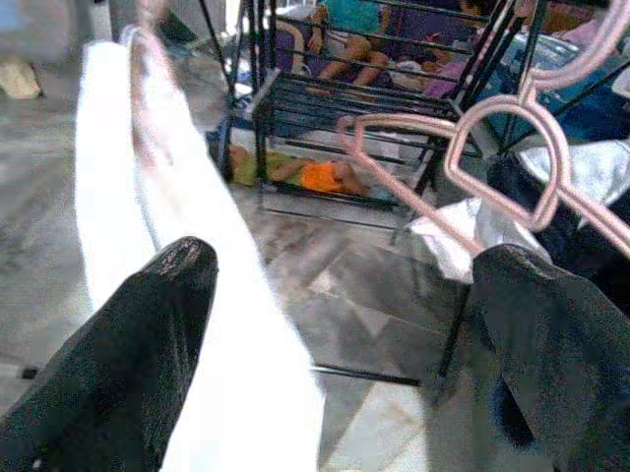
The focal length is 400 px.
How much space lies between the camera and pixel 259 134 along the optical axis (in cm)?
114.7

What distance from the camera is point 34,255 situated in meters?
0.980

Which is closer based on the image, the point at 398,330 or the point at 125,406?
the point at 125,406

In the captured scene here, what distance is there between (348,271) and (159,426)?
106.2 cm

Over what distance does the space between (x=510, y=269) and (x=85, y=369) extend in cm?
8.0

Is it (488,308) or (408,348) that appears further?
(408,348)

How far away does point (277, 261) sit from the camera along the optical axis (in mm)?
1130

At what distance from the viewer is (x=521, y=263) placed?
83 mm

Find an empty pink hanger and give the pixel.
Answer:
(511, 147)

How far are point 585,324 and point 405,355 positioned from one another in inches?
36.54

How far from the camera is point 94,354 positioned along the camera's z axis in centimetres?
5.8

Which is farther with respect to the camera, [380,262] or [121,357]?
[380,262]

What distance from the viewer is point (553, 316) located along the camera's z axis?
6.8 cm

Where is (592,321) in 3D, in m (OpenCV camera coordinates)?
(0.043, 0.014, 0.062)

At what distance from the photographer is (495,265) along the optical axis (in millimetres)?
91

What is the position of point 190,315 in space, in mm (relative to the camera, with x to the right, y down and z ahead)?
(-26, 17, 81)

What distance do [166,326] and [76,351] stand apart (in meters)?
0.015

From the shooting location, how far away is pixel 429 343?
963 millimetres

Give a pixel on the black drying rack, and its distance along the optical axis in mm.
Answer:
[327, 86], 1099 mm
